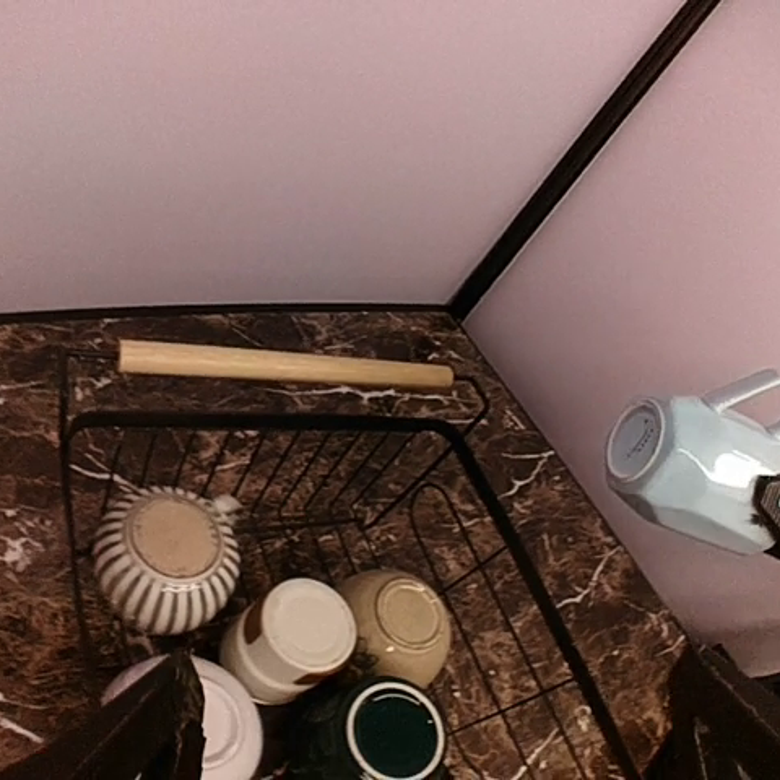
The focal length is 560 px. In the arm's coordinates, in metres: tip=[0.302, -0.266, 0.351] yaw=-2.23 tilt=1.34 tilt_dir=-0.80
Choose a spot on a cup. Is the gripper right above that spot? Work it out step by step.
Cup: pixel (293, 637)
Going straight down, the gripper lands: below the picture
Error right in the picture ≈ 0.037 m
Error up in the picture ≈ 0.108 m
Picture right, in the arm's axes = (cos(yaw), sin(yaw)) = (cos(-2.23), sin(-2.23)) = (-0.612, -0.790)
Picture up, in the arm's axes = (-sin(yaw), cos(yaw)) = (0.790, -0.612)
Move = error right * picture right + error up * picture up = 0.037 * (-0.612, -0.790) + 0.108 * (0.790, -0.612) = (0.063, -0.095) m
Target = tip + move = (0.302, -0.266) + (0.063, -0.095) = (0.365, -0.361) m
Distance to move = sqrt(0.063^2 + (-0.095)^2) = 0.114 m
Lined up (within 0.02 m)? 0.114 >= 0.02, so no
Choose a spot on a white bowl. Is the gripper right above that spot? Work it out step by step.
White bowl: pixel (166, 556)
Going straight down, the gripper lands: below the picture
Error right in the picture ≈ -0.052 m
Error up in the picture ≈ 0.133 m
Picture right, in the arm's axes = (cos(yaw), sin(yaw)) = (cos(-2.23), sin(-2.23)) = (-0.612, -0.790)
Picture up, in the arm's axes = (-sin(yaw), cos(yaw)) = (0.790, -0.612)
Move = error right * picture right + error up * picture up = -0.052 * (-0.612, -0.790) + 0.133 * (0.790, -0.612) = (0.137, -0.040) m
Target = tip + move = (0.302, -0.266) + (0.137, -0.040) = (0.439, -0.306) m
Distance to move = sqrt(0.137^2 + (-0.040)^2) = 0.143 m
Lined up (within 0.02 m)? 0.143 >= 0.02, so no
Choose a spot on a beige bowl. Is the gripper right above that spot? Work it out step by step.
Beige bowl: pixel (400, 616)
Going straight down, the gripper lands: below the picture
Error right in the picture ≈ 0.122 m
Error up in the picture ≈ 0.158 m
Picture right, in the arm's axes = (cos(yaw), sin(yaw)) = (cos(-2.23), sin(-2.23)) = (-0.612, -0.790)
Picture up, in the arm's axes = (-sin(yaw), cos(yaw)) = (0.790, -0.612)
Move = error right * picture right + error up * picture up = 0.122 * (-0.612, -0.790) + 0.158 * (0.790, -0.612) = (0.050, -0.193) m
Target = tip + move = (0.302, -0.266) + (0.050, -0.193) = (0.352, -0.459) m
Distance to move = sqrt(0.050^2 + (-0.193)^2) = 0.199 m
Lined up (within 0.02 m)? 0.199 >= 0.02, so no
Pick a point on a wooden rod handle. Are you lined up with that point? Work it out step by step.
Wooden rod handle: pixel (137, 356)
Going straight down, the gripper lands: below the picture
Error right in the picture ≈ -0.106 m
Error up in the picture ≈ 0.186 m
Picture right, in the arm's axes = (cos(yaw), sin(yaw)) = (cos(-2.23), sin(-2.23)) = (-0.612, -0.790)
Picture up, in the arm's axes = (-sin(yaw), cos(yaw)) = (0.790, -0.612)
Move = error right * picture right + error up * picture up = -0.106 * (-0.612, -0.790) + 0.186 * (0.790, -0.612) = (0.212, -0.030) m
Target = tip + move = (0.302, -0.266) + (0.212, -0.030) = (0.514, -0.296) m
Distance to move = sqrt(0.212^2 + (-0.030)^2) = 0.214 m
Lined up (within 0.02 m)? 0.214 >= 0.02, so no
